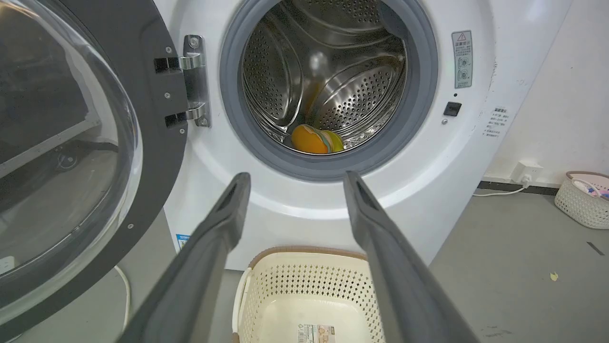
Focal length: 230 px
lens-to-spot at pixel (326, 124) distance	78.3 cm
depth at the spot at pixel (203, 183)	44.7 cm
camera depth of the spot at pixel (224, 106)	39.3 cm
